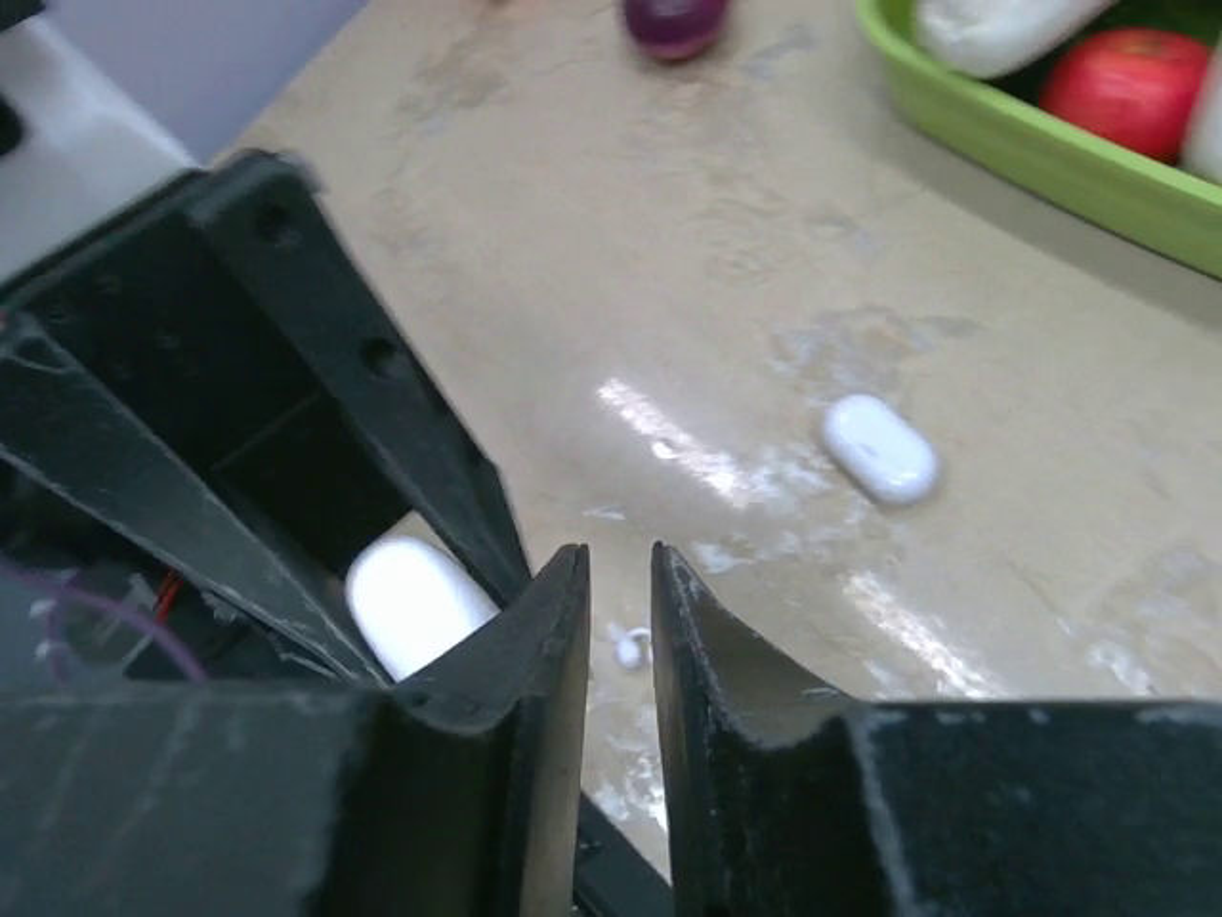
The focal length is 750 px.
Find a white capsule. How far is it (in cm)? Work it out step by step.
Position in the image: (871, 440)
Edge pixels: (835, 404), (925, 494)
Span in the image = √((925 - 835)² + (494 - 404)²) = 127 px
True span ≈ 6.6 cm
Distance from the camera = focal length × true span / span in the image = 750 × 6.6 / 127 = 39.0 cm
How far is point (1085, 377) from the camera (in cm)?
39.9
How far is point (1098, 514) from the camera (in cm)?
37.7
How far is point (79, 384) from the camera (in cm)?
13.6
